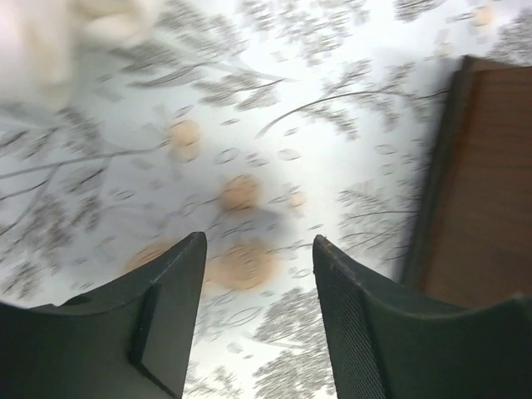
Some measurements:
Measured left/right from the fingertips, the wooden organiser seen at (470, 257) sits 11 cm to the right.
